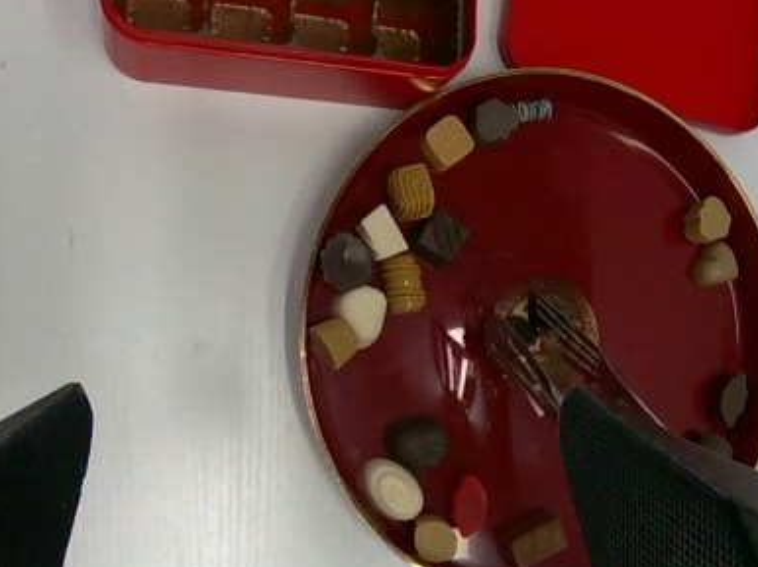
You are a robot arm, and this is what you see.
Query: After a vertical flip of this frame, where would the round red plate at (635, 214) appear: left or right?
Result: right
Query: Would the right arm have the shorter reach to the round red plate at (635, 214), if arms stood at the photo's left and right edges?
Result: yes
